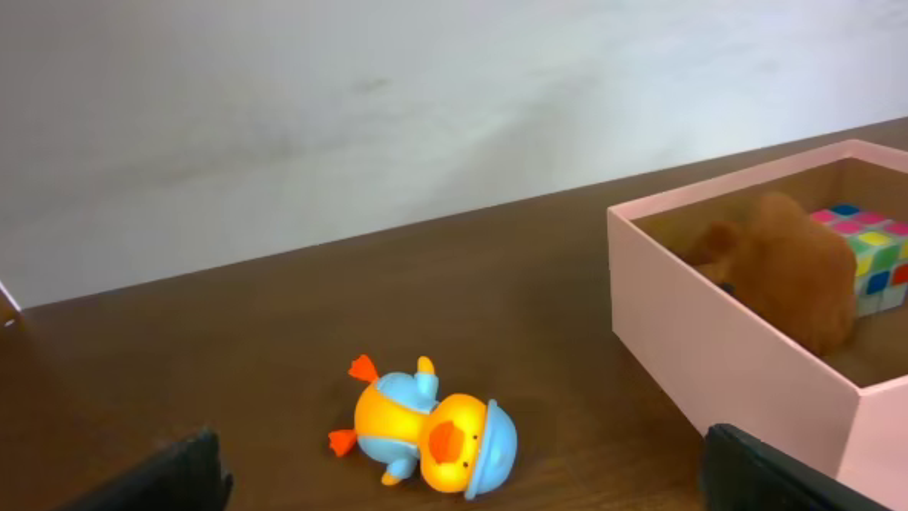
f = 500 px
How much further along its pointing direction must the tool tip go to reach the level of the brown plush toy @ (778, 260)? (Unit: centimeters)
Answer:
About 20 centimeters
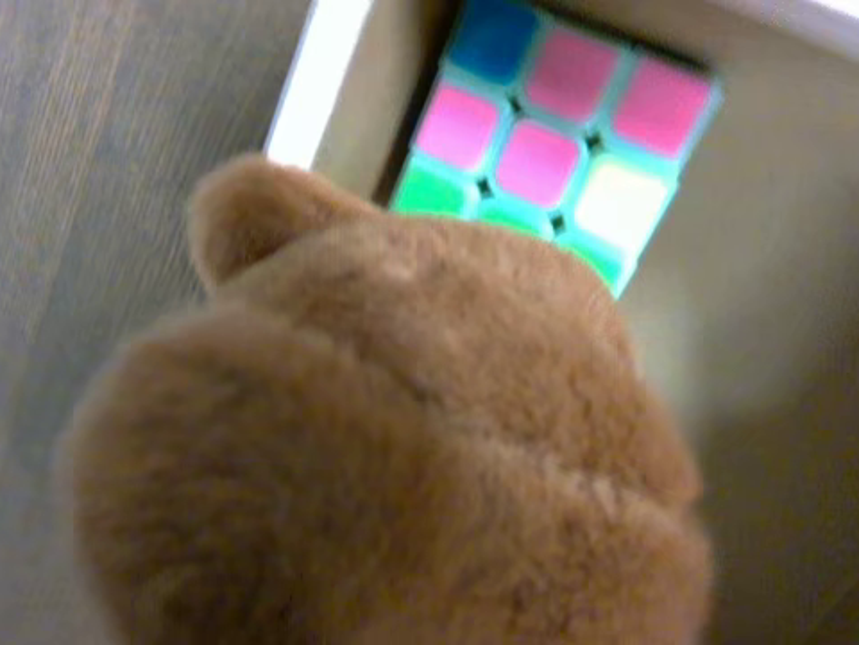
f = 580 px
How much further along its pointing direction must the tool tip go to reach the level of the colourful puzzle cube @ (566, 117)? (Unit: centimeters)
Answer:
About 6 centimeters
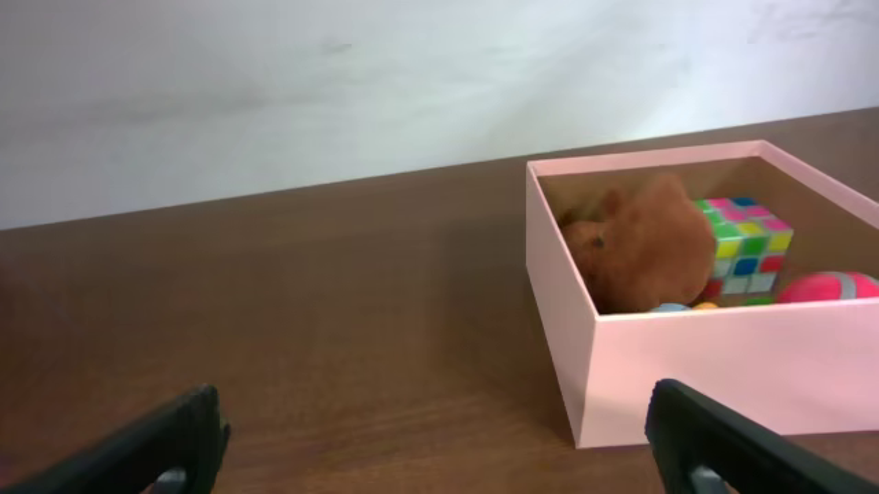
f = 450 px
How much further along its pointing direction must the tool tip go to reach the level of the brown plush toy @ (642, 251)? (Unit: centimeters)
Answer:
About 19 centimeters
